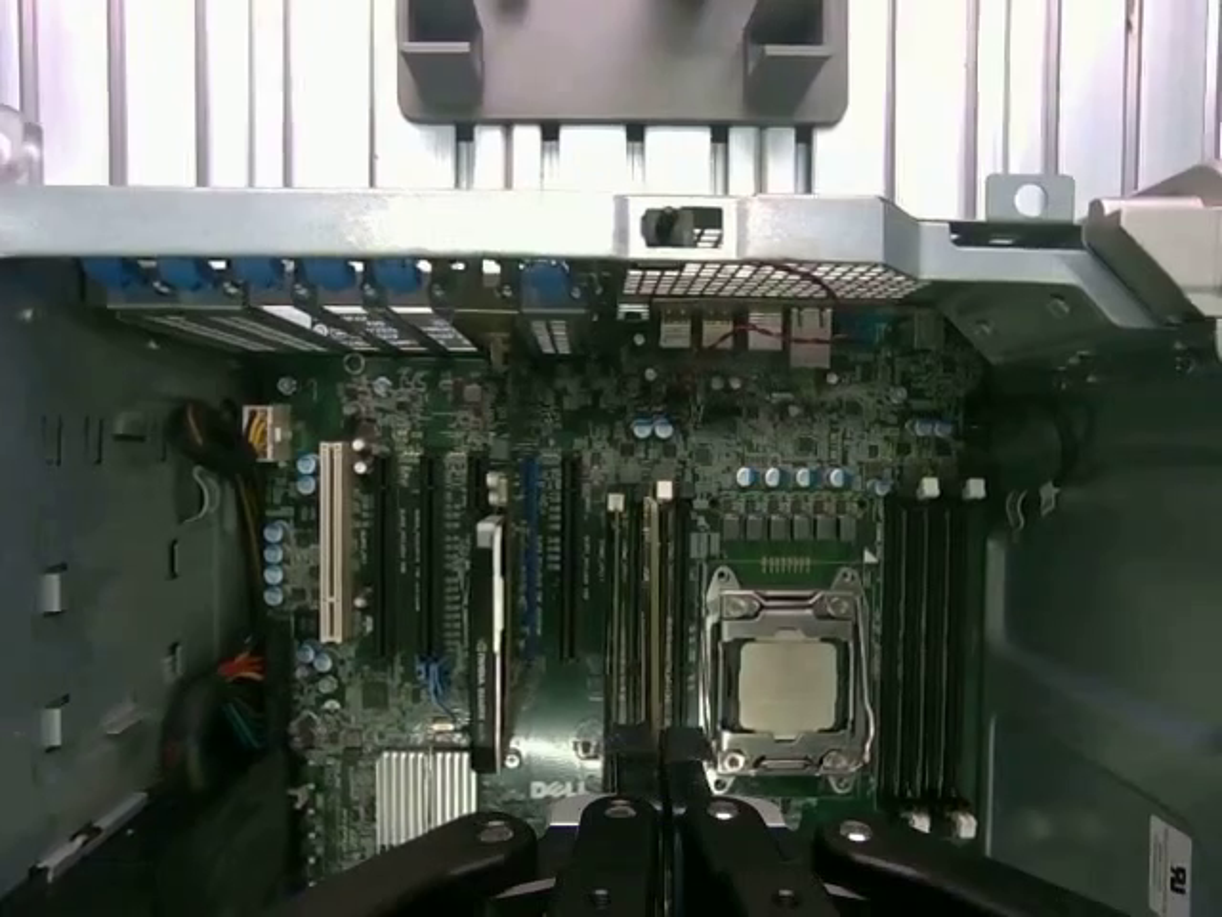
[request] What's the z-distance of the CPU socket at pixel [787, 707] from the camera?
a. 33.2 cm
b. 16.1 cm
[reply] a.
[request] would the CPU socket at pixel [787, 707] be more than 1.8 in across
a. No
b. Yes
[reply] b.
